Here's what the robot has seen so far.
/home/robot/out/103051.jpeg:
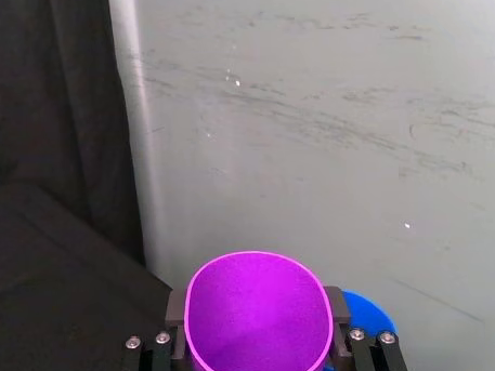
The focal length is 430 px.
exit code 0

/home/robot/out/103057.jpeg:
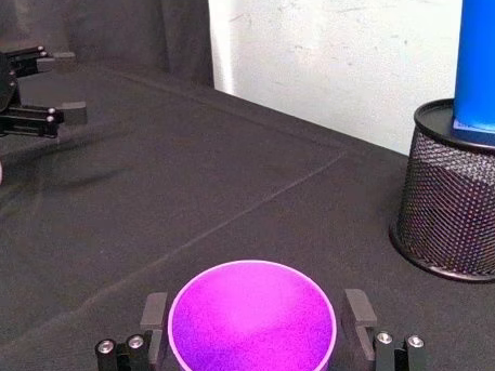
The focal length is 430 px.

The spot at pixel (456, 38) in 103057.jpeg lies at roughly 61.7 cm from the camera.
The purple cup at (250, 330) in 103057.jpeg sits 17.8 cm from the camera.
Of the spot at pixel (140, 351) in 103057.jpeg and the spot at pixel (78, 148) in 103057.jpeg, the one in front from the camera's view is the spot at pixel (140, 351) in 103057.jpeg.
